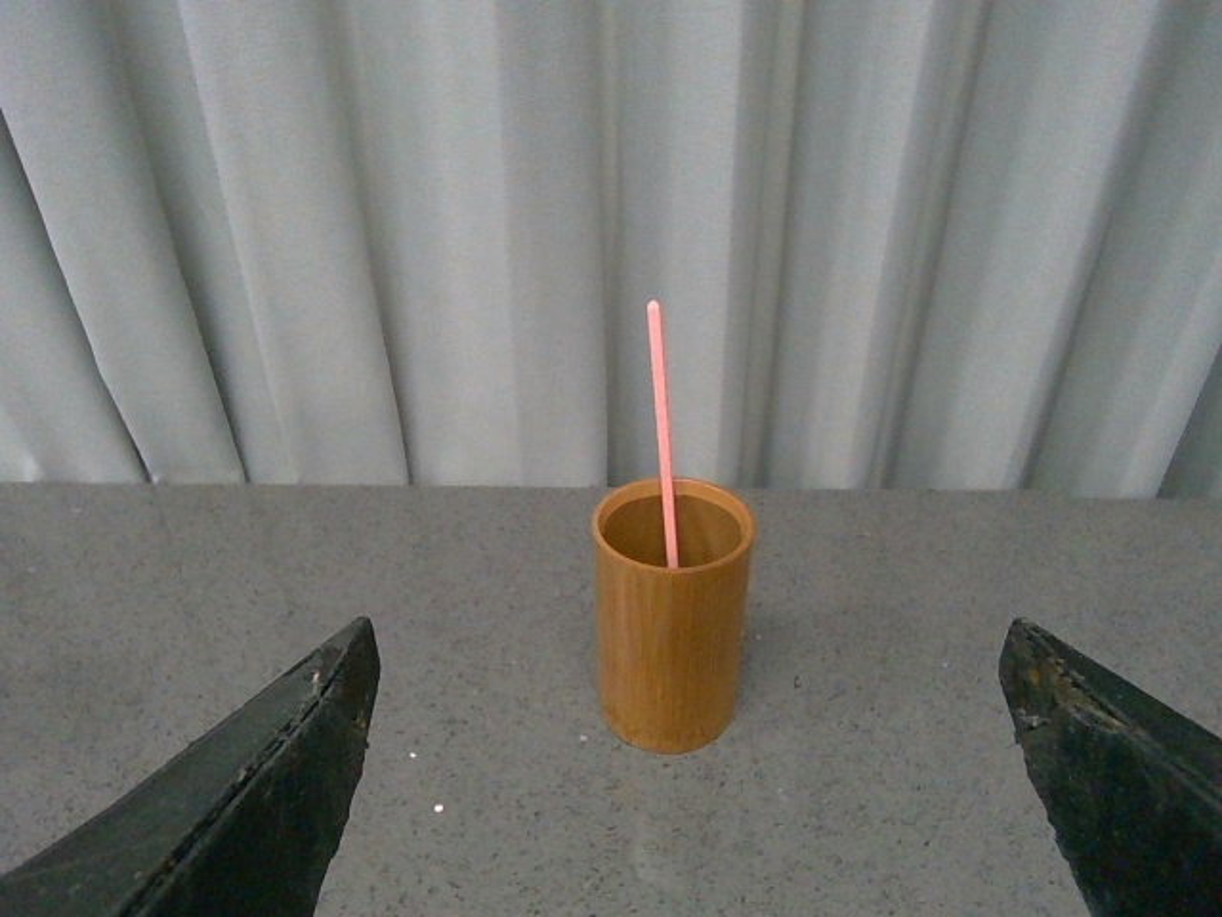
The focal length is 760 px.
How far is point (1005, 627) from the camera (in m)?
0.504
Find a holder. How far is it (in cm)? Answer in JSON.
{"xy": [673, 616], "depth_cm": 36.3}
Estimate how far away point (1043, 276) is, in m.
0.558
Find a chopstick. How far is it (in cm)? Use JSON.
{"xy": [661, 432], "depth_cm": 41.0}
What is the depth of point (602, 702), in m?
0.434
